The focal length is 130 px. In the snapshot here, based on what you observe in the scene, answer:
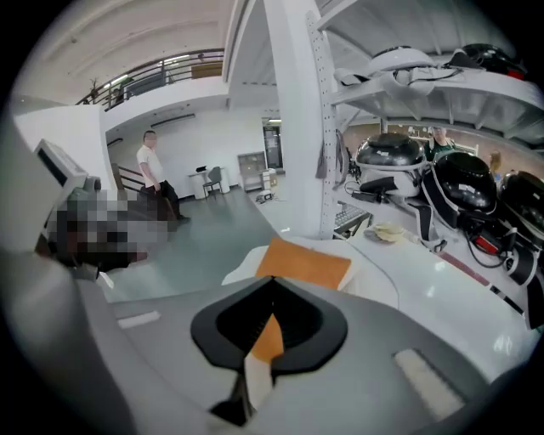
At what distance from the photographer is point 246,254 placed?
1.33m

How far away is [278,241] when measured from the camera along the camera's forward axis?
66.1cm

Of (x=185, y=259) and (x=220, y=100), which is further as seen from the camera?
(x=220, y=100)

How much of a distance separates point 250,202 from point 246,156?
1875 millimetres

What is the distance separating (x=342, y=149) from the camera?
497 millimetres

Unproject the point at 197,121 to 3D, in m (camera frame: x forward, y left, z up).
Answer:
(2.784, 2.114, 2.542)

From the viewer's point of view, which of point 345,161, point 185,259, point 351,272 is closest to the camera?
point 351,272

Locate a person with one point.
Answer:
(150, 166)

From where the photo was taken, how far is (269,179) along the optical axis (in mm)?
4046

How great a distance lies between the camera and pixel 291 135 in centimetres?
59.9

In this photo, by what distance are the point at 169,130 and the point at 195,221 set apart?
9.187ft

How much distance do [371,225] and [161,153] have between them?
15.158 ft

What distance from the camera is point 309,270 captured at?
0.50 metres

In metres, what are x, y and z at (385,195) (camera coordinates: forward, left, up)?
(0.343, -0.371, 0.055)

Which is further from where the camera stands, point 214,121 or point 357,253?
point 214,121

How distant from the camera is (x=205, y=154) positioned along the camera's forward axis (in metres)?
3.21

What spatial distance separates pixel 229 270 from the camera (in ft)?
3.73

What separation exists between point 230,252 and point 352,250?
124.0cm
